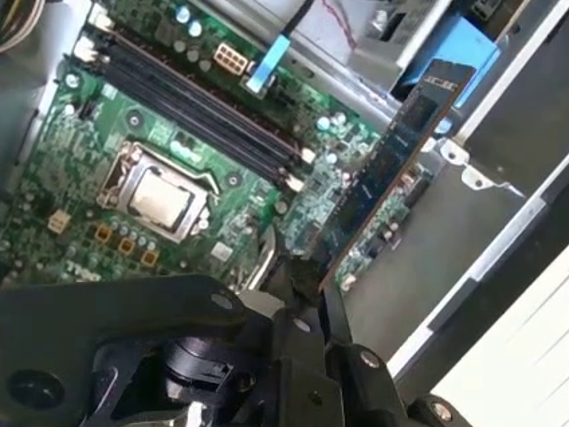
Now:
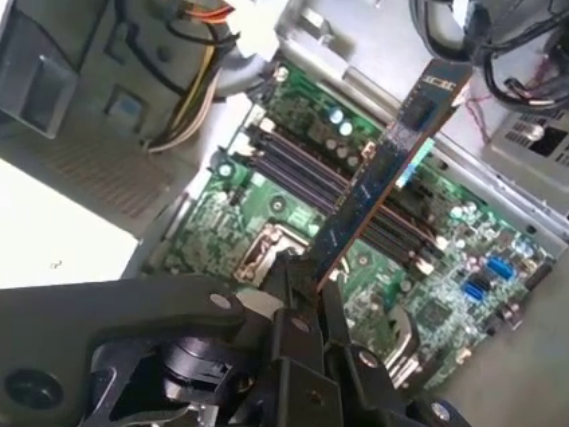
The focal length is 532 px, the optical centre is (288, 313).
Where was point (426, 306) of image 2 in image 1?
[304, 230]
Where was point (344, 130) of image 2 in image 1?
[193, 31]
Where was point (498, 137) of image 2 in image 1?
[362, 40]
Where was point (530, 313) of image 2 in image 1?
[411, 231]
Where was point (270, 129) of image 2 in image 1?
[107, 27]
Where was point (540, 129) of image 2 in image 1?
[384, 14]
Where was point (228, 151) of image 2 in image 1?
[72, 57]
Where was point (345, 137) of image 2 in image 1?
[195, 39]
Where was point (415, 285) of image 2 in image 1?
[291, 206]
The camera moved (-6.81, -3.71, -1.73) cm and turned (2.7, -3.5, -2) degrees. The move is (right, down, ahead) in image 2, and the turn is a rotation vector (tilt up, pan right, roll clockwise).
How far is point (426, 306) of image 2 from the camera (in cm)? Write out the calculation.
Match in image 1: (304, 230)
Lens distortion: small
Corrected for the turn = (304, 230) rotated by (-2.7, 3.5, 2) degrees = (339, 256)
Shift in x = 339 - 426 = -87 px
Pixels from centre = 339 - 288 = 51 px
Depth = (focal length * move right - pixels from centre * move ahead) / shift = (532 * (-6.81) - 51 * (-1.73)) / (-87) = (-3622.92 - (-88.23)) / (-87) = -3534.69 / (-87) = 40.6 cm
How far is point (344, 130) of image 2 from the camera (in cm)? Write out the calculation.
Match in image 1: (193, 31)
Lens distortion: small
Corrected for the turn = (193, 31) rotated by (-2.7, 3.5, 2) degrees = (237, 62)
Shift in x = 237 - 344 = -107 px
Pixels from centre = 237 - 288 = -51 px
Depth = (focal length * move right - pixels from centre * move ahead) / shift = (532 * (-6.81) - (-51) * (-1.73)) / (-107) = (-3622.92 - 88.23) / (-107) = -3711.15 / (-107) = 34.7 cm
